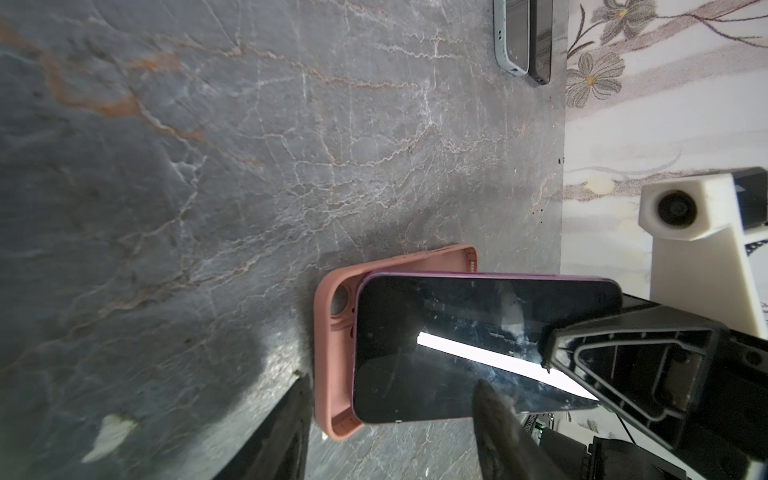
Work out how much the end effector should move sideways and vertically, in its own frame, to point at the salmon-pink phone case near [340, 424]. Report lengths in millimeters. 24mm left; 44mm down
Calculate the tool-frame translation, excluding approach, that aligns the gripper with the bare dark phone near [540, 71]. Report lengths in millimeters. 190mm right; 111mm up
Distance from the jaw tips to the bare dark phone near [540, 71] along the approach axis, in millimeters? about 328mm
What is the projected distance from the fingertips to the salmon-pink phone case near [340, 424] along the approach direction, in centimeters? about 1.6cm
